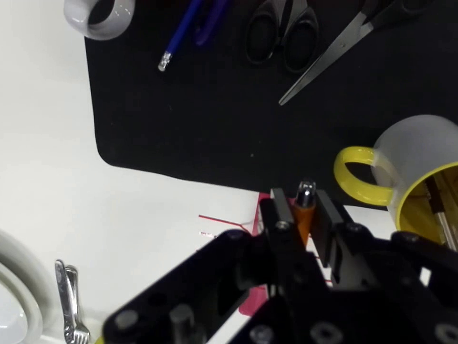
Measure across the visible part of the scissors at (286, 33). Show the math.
True span ~ 5.9 cm
Edge pixels: (247, 25), (316, 39)
Span in pixels = sqrt((316 - 247)**2 + (39 - 25)**2) = 70 px
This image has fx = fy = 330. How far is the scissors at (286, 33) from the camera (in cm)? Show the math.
Distance = focal length * true span / span in pixels = 330 * 5.9 / 70 = 27.8 cm
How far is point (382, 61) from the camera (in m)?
0.270
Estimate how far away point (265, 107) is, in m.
0.304
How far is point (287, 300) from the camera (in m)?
0.081
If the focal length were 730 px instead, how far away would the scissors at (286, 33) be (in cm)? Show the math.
Distance = focal length * true span / span in pixels = 730 * 5.9 / 70 = 61.5 cm
